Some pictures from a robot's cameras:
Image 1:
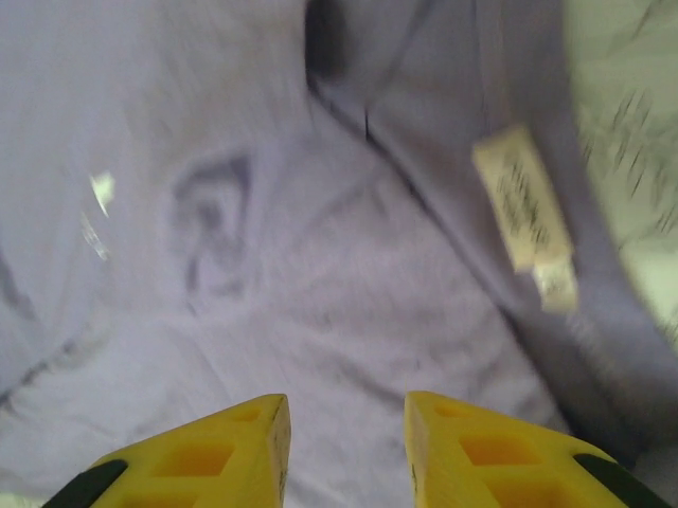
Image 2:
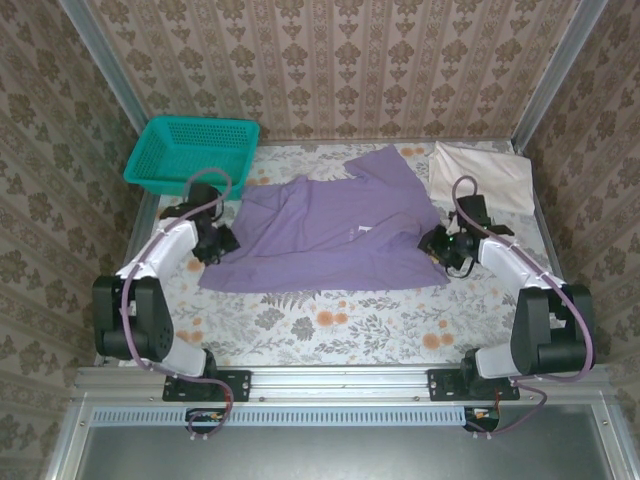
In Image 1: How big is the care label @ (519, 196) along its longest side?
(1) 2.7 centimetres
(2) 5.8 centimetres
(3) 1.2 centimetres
2
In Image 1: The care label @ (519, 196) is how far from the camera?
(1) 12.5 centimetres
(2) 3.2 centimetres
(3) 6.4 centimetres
1
